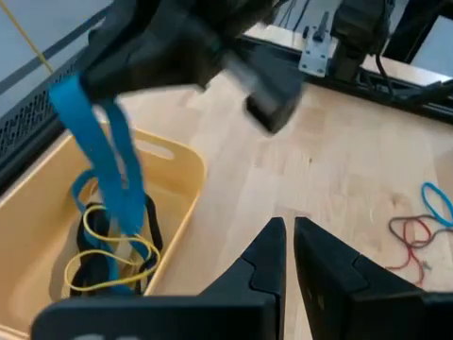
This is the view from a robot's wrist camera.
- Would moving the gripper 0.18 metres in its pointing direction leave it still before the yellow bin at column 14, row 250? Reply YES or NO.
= NO
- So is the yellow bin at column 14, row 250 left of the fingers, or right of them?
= left
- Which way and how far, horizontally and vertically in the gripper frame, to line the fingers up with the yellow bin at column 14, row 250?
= 0.229 metres left / 0.102 metres down
